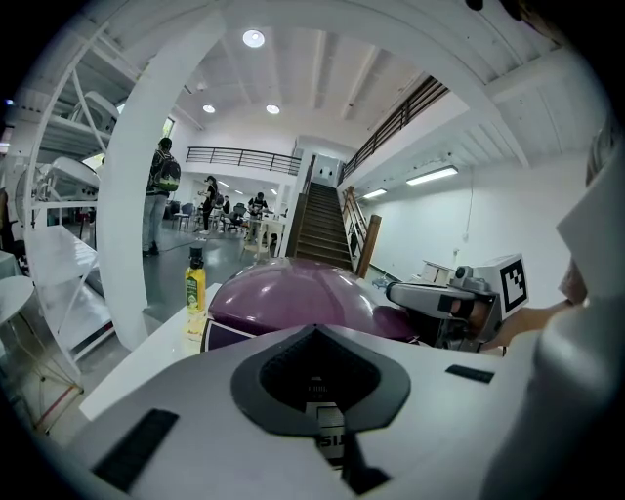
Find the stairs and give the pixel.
<317, 229>

